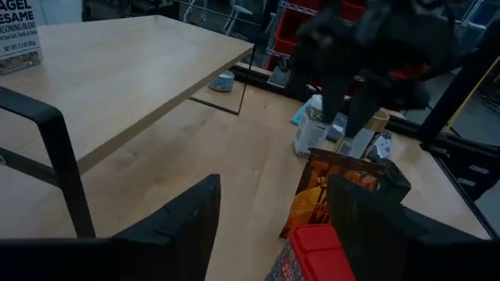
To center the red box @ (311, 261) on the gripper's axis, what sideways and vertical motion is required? Shift 35 mm to the right and 95 mm down.
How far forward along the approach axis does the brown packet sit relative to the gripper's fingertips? Around 136 mm to go.
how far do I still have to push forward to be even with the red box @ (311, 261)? It's 54 mm.
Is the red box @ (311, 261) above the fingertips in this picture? No.
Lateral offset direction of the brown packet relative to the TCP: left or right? The brown packet? right.
